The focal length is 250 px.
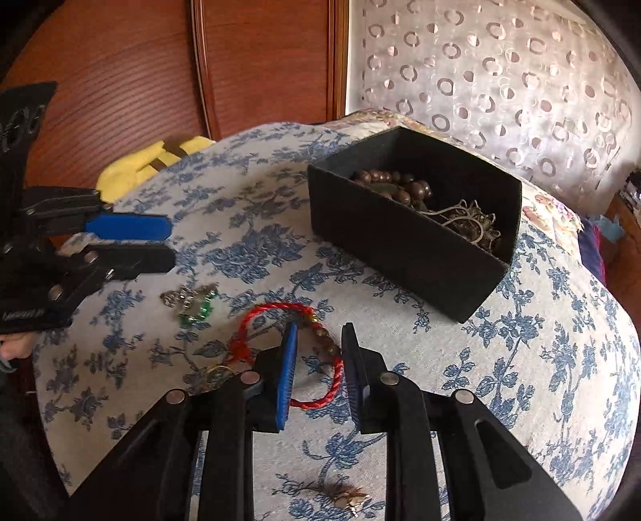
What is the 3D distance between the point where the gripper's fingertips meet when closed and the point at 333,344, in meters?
0.007

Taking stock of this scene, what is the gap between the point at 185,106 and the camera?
61.6 cm

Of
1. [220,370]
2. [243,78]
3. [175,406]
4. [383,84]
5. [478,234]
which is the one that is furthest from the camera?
[383,84]

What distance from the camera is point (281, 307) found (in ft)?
0.476

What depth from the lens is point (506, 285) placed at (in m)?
0.151

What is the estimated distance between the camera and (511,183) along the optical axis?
15.0cm

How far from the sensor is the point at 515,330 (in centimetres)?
12.7

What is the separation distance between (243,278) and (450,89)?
206.9cm

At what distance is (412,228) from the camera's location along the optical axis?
11.8cm

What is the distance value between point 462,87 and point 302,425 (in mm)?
2115

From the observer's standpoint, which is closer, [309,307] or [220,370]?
[220,370]

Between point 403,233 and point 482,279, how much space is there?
4.9 centimetres

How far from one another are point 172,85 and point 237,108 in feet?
0.940

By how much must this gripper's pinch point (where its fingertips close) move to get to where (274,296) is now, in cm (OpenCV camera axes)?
(-2.9, -2.0, 2.2)

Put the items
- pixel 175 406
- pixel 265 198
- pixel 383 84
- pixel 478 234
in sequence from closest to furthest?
pixel 175 406 → pixel 478 234 → pixel 265 198 → pixel 383 84

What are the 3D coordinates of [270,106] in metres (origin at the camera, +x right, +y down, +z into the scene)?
(-0.209, -0.699, 0.867)

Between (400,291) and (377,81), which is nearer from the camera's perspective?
(400,291)

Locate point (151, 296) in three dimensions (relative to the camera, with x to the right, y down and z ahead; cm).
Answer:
(-12.3, 1.9, 15.0)

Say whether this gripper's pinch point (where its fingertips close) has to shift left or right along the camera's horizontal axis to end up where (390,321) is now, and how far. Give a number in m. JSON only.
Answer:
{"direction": "right", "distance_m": 0.041}

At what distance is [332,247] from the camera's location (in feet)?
0.576

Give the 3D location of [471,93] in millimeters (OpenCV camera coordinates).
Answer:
(1125, -1312, 1206)

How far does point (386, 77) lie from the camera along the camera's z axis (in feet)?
5.091

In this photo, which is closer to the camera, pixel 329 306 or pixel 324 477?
pixel 324 477

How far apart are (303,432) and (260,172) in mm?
247

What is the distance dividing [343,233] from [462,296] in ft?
0.276

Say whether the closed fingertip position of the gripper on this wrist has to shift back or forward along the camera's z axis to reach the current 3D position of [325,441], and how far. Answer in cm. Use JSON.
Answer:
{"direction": "back", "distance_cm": 3.2}

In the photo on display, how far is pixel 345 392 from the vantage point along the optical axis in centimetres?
11.4
